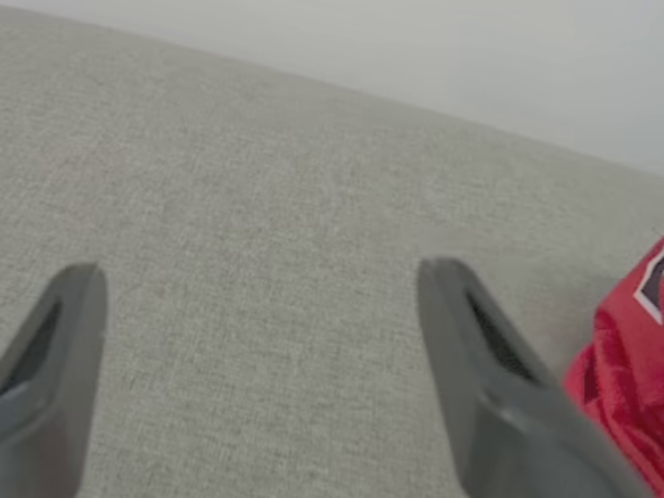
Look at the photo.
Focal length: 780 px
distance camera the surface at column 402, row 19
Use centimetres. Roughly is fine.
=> Depth: 60 centimetres.
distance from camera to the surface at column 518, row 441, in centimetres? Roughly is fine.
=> Estimated at 8 centimetres.
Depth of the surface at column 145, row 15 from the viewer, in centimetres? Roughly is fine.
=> The depth is 60 centimetres.
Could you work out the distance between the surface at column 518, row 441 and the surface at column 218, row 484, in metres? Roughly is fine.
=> About 0.17 metres, straight-line.
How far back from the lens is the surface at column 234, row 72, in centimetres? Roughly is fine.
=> The depth is 43 centimetres.
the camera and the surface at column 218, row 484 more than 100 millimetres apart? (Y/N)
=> Y
